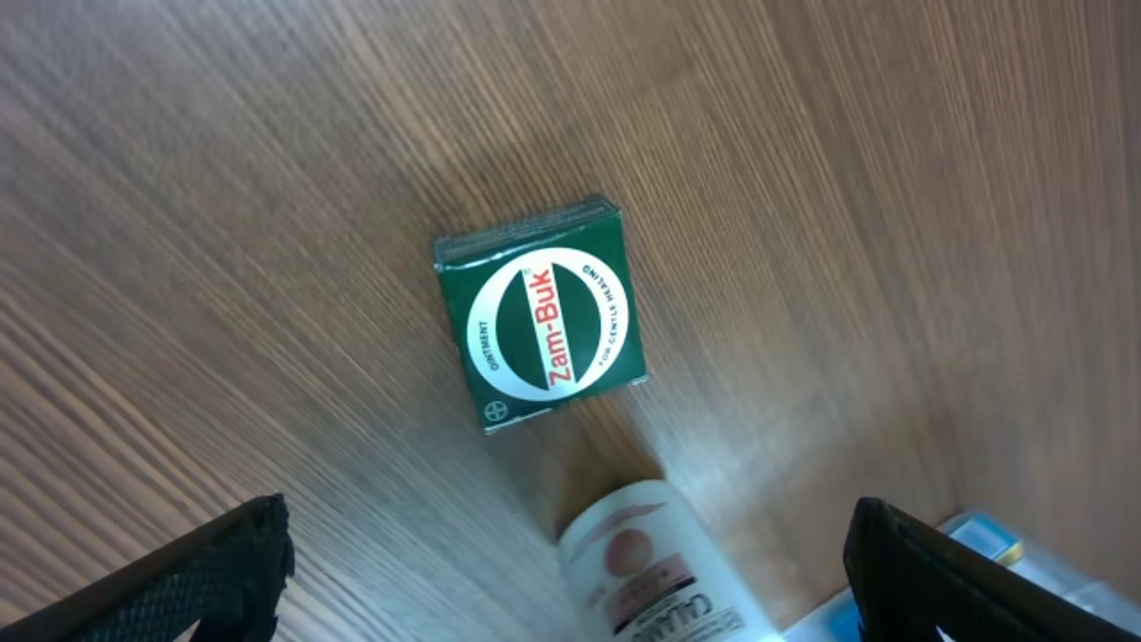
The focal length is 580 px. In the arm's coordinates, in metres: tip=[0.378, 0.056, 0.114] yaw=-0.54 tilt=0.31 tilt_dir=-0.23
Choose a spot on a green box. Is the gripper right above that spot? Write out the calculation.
Green box: at (537, 284)
Spot straight below the gripper: (477, 318)
Error right in the picture ≈ 0.020 m
Error up in the picture ≈ 0.010 m
Picture right, in the arm's axes = (cos(yaw), sin(yaw)) = (cos(-0.54), sin(-0.54)) = (0.858, -0.514)
Picture up, in the arm's axes = (-sin(yaw), cos(yaw)) = (0.514, 0.858)
Move = error right × picture right + error up × picture up = 0.020 × (0.858, -0.514) + 0.010 × (0.514, 0.858) = (0.022, -0.002) m
New position = tip + move = (0.378, 0.056) + (0.022, -0.002) = (0.400, 0.054) m
Length of the move = √(0.022² + (-0.002)²) = 0.022 m
Lined up (within 0.02 m)? 0.022 ≥ 0.02, so no
